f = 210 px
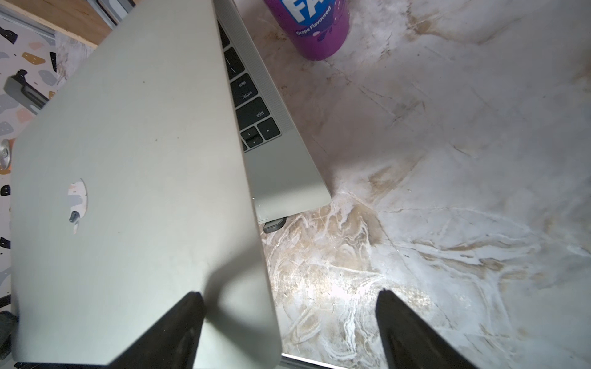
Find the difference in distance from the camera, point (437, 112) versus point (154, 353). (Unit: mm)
137
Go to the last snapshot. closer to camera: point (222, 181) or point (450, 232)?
point (222, 181)
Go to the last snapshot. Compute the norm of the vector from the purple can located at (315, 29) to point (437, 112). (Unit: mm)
138
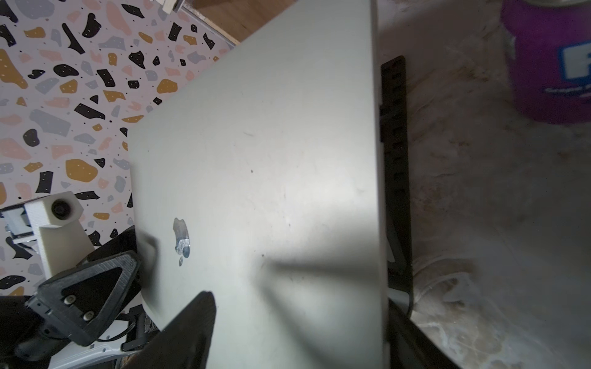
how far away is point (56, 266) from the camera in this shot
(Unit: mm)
210
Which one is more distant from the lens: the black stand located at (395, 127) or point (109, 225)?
point (109, 225)
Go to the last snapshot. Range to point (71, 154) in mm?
546
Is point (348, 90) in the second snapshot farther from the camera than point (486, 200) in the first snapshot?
no
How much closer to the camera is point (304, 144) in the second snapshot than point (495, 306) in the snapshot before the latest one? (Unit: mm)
98
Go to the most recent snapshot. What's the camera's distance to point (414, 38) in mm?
247
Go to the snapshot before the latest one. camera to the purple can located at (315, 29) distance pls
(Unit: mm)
194
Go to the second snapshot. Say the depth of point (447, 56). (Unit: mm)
218
